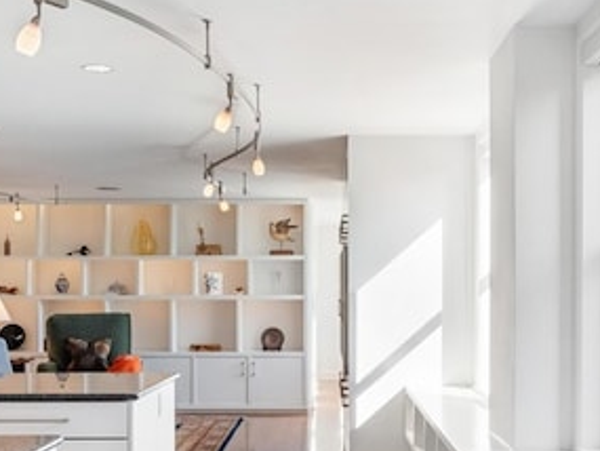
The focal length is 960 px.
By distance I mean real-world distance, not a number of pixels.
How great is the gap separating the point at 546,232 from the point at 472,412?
148 cm

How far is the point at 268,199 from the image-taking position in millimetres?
11016

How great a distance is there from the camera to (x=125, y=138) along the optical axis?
699 cm

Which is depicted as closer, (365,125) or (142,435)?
(142,435)

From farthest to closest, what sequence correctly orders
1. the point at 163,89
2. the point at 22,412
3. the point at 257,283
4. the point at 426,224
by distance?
the point at 257,283 > the point at 426,224 > the point at 163,89 > the point at 22,412

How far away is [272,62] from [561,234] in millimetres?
1625

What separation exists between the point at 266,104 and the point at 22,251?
682 cm

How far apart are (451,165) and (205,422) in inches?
179

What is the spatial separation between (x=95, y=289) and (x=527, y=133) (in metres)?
8.46

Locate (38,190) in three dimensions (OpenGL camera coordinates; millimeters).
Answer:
(-2775, 357, -10459)

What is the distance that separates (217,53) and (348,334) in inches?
97.4

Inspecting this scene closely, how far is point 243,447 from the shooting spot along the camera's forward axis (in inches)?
317

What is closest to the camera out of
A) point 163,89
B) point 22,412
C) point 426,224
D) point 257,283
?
point 22,412

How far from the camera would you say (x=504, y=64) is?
4087mm

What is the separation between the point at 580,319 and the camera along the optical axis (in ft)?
12.1

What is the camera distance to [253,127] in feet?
21.2

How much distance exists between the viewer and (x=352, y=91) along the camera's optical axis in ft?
17.0

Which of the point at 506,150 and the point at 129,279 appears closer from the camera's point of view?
the point at 506,150

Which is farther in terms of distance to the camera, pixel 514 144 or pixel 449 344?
pixel 449 344

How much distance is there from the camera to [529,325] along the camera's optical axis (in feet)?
12.3

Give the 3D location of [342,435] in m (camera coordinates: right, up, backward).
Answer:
(0.39, -1.96, -8.88)

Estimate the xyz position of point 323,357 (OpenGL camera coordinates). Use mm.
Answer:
(367, -2075, -15042)

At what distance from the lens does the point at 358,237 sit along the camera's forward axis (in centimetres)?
624
